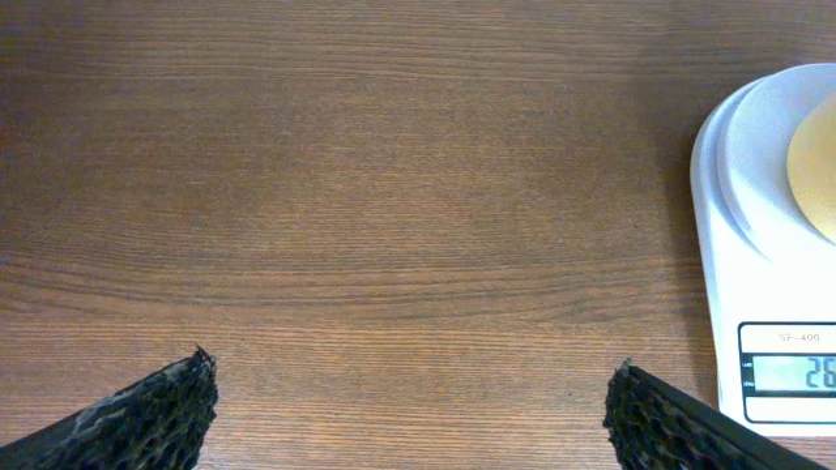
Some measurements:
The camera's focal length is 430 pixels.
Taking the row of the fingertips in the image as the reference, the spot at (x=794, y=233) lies above it.
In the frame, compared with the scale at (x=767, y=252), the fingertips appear lower.
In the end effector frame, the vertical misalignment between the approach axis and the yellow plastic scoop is 1.3 centimetres up.
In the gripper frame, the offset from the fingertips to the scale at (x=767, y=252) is 20.0 centimetres right, 4.2 centimetres down and 14.2 centimetres forward.
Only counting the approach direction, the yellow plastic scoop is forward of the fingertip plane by 14.0 centimetres.
